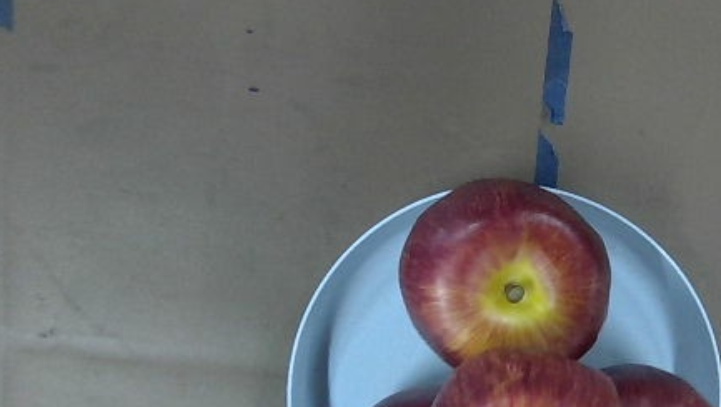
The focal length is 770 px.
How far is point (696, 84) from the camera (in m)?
0.33
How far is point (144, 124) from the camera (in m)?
0.33
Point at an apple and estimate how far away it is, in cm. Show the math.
Pixel: (505, 267)
Edges: (398, 275), (608, 264)
Span in the image = sqrt((608 - 398)^2 + (275 - 264)^2) = 210 px
Physical span ≈ 7.5 cm
Depth = focal length * physical span / span in the image = 770 * 7.5 / 210 = 27.5 cm
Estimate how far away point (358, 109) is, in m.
0.33
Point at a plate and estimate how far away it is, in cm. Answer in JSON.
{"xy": [360, 351], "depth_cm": 33.6}
